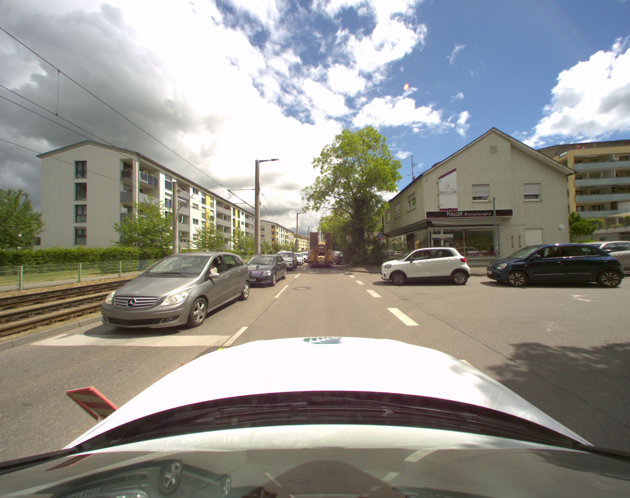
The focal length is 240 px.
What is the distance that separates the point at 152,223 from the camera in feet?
78.2

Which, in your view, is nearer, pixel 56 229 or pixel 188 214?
pixel 56 229

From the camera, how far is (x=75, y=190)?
97.3ft

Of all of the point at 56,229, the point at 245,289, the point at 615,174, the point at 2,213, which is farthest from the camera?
the point at 615,174

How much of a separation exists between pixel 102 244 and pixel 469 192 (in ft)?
130

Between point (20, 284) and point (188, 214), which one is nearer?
point (20, 284)

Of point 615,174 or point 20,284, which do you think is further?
point 615,174

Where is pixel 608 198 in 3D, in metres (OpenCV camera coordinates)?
(48.71, -8.24, 39.65)

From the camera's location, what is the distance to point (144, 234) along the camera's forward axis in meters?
23.7

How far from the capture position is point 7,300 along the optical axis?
8.69 metres

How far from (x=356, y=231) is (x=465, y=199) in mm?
9470

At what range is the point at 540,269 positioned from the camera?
843 cm

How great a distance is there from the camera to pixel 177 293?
4757mm

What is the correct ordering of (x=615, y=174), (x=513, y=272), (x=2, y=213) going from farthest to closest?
(x=615, y=174), (x=2, y=213), (x=513, y=272)

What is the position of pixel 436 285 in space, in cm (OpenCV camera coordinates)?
(489, 155, 982)

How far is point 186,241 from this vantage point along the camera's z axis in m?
40.4

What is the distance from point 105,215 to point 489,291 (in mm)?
38956

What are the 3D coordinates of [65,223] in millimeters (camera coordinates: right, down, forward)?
(-31635, -3029, 29402)

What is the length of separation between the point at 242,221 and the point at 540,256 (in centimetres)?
6449

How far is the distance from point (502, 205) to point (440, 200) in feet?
14.1

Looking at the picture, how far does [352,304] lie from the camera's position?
6.89 meters

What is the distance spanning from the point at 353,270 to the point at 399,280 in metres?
8.29

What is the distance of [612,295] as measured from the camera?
260 inches
